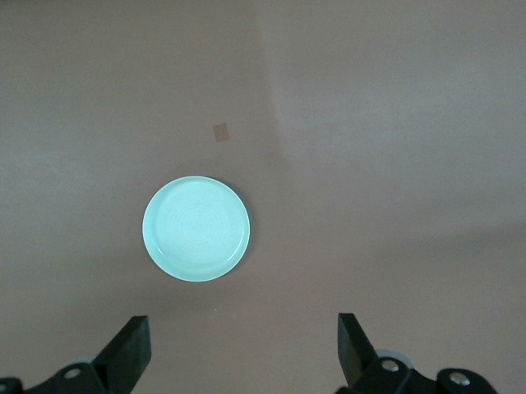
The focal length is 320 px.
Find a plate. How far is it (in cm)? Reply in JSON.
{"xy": [196, 223], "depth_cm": 56.6}
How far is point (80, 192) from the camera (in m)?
0.556
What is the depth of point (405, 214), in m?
0.573
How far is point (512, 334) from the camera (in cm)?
59.8
